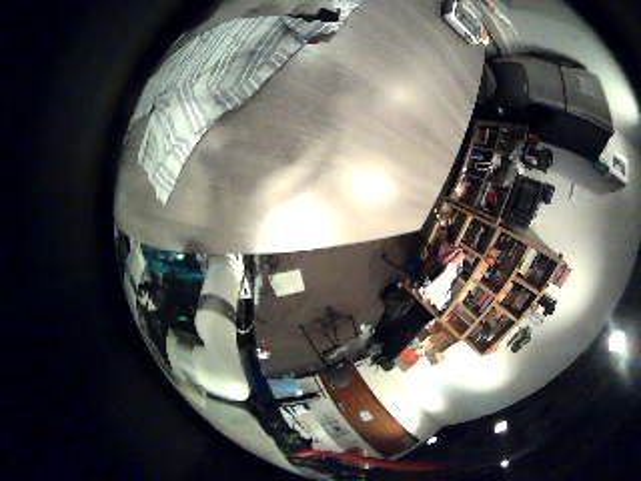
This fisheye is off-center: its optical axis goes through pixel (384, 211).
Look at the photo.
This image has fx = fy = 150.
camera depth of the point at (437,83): 30 cm
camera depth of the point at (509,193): 137 cm
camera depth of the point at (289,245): 27 cm
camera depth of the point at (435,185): 45 cm
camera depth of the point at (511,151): 145 cm
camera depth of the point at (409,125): 31 cm
